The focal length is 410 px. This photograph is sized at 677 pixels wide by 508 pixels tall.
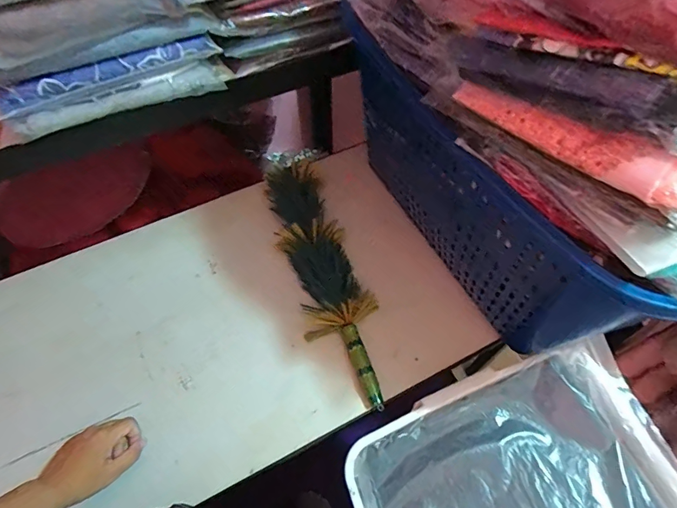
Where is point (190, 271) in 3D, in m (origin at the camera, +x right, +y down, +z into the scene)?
(-0.243, 0.028, 0.678)

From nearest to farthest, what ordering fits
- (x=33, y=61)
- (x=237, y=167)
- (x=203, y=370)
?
(x=33, y=61), (x=203, y=370), (x=237, y=167)

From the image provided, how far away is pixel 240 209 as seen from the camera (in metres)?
0.729

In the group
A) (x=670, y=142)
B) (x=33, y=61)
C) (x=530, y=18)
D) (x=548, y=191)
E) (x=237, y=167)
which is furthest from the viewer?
(x=237, y=167)

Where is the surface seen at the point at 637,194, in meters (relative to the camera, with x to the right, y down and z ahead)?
(0.213, -0.042, 0.295)

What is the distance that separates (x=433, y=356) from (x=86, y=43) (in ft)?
2.007

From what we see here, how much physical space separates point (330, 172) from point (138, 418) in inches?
18.78

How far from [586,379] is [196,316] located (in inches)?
22.31

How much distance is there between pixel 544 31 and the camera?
1.048 feet

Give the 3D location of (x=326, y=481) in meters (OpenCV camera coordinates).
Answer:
(-0.033, 0.625, 1.134)

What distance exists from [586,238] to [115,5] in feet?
1.876

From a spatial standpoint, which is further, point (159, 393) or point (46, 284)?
point (46, 284)

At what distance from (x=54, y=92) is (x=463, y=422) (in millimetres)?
677

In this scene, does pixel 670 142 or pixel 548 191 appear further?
pixel 548 191

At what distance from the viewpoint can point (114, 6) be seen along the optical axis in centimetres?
48.0

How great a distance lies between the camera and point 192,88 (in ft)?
1.930

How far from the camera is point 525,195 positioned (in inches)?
15.72

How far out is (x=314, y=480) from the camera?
113.6 cm

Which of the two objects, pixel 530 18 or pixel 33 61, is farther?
pixel 33 61

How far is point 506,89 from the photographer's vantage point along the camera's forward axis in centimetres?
35.9

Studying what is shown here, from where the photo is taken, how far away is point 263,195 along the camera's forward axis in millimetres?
737

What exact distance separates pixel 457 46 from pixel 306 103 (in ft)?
2.886

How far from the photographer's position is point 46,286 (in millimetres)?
664
